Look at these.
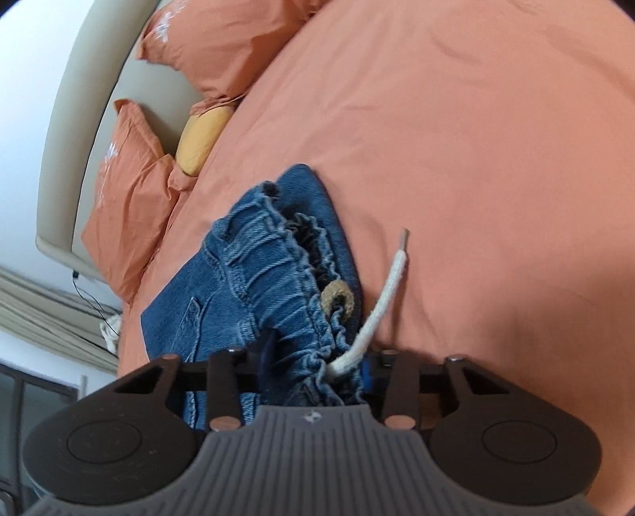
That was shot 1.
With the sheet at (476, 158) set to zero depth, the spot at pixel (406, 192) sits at 0.03 m.
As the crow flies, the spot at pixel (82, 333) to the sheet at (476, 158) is 2.11 m.
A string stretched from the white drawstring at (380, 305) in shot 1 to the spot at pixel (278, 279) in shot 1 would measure 0.05 m.
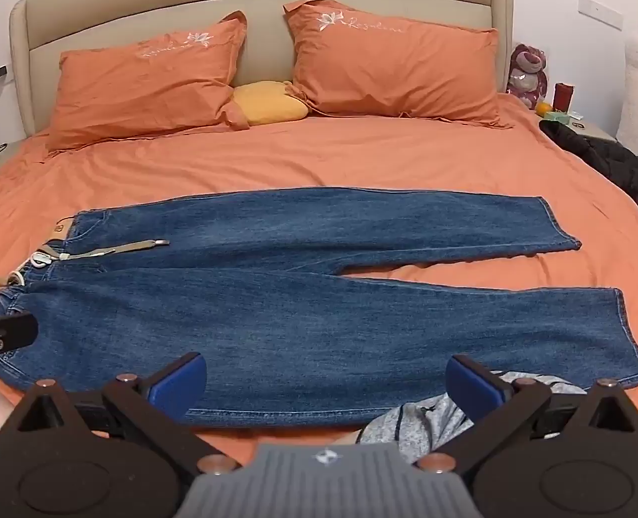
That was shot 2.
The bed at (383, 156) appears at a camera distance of 0.78 m.
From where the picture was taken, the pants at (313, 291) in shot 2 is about 0.47 m away.
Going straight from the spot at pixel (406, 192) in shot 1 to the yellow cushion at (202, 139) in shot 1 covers 0.57 m.
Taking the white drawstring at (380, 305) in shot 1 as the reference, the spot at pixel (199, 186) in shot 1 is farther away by 0.39 m.
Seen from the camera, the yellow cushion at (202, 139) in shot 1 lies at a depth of 0.57 m.
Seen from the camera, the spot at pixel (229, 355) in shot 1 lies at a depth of 0.09 m.
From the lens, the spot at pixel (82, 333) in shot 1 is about 1.40 m away.
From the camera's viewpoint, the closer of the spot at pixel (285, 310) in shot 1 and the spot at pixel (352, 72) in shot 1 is the spot at pixel (285, 310) in shot 1.
